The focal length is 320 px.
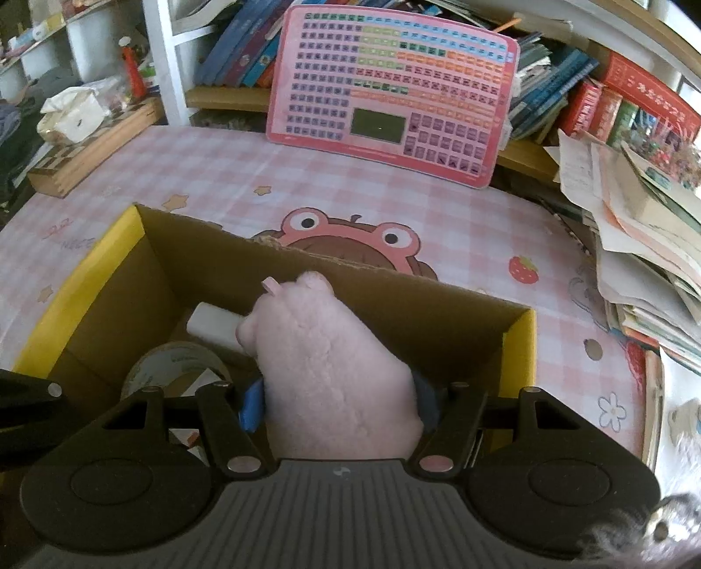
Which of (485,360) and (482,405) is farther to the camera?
(485,360)

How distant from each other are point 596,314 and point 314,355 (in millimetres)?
331

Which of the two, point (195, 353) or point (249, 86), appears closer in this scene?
point (195, 353)

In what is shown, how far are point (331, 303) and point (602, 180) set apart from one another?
362 mm

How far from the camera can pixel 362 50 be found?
13.27 inches

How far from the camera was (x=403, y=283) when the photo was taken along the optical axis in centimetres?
15.0

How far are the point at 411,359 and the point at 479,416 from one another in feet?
0.402

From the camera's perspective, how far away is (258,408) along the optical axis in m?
0.104

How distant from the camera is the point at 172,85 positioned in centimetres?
42.3

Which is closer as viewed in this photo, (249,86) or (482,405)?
(482,405)

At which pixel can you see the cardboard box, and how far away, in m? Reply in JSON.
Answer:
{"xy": [519, 346], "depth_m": 0.132}

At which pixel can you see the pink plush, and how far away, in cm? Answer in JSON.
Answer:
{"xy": [333, 368], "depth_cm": 11.1}

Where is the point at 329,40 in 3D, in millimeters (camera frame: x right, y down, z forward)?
(-12, -332, 340)

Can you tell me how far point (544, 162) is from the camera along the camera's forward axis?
375 mm

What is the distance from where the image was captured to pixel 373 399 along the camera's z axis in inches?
4.24

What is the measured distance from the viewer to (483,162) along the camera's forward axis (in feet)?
1.193

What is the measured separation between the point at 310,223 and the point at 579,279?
1.035 ft

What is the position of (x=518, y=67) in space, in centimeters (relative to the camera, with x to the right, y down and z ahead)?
(24.5, -30.4, 31.6)

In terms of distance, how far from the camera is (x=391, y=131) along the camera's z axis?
0.381 metres
